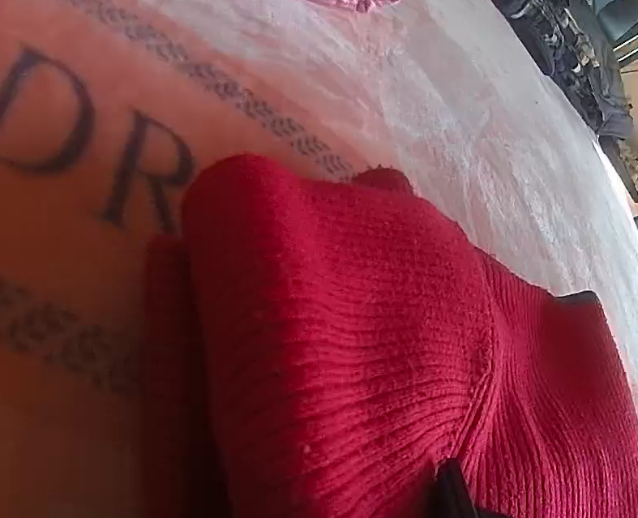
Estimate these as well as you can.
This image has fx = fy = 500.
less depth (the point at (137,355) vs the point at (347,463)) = the point at (347,463)
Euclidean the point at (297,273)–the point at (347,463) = 0.038m
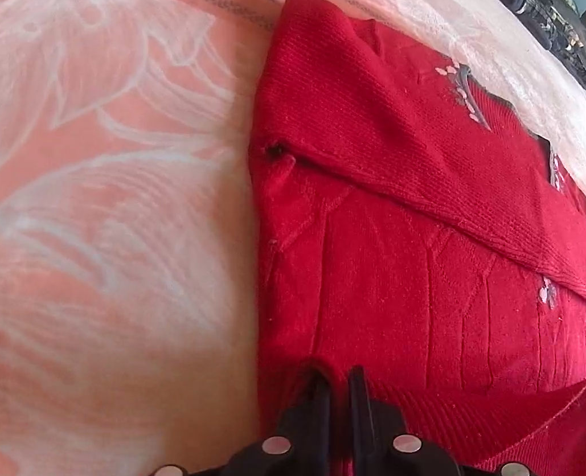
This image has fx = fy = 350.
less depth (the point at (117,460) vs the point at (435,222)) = the point at (117,460)
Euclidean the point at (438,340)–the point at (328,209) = 0.081m
